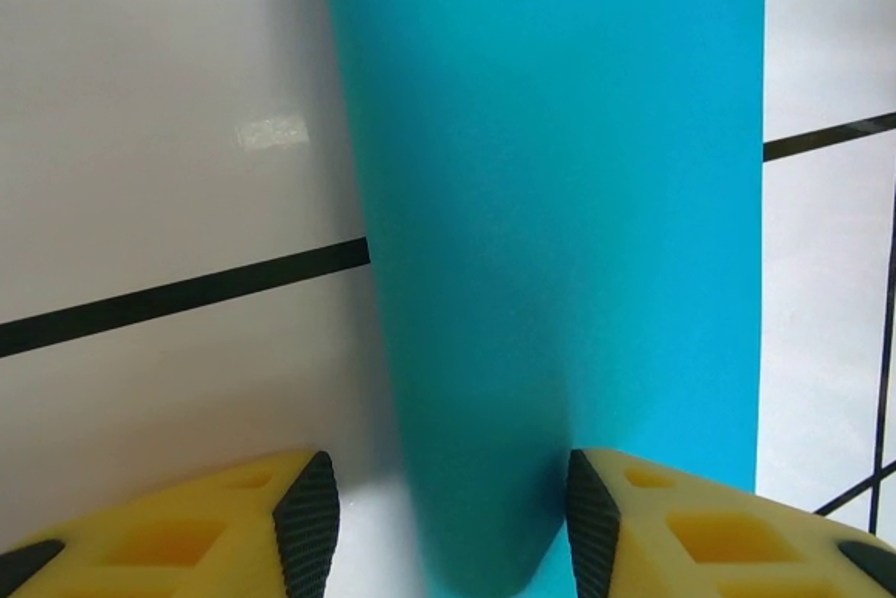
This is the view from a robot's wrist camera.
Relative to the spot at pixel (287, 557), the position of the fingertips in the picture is higher.
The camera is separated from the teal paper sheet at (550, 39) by 0.09 meters.
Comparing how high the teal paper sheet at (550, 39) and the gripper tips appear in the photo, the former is higher.
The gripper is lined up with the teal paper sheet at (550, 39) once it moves 0.01 meters right and 0.06 meters up.
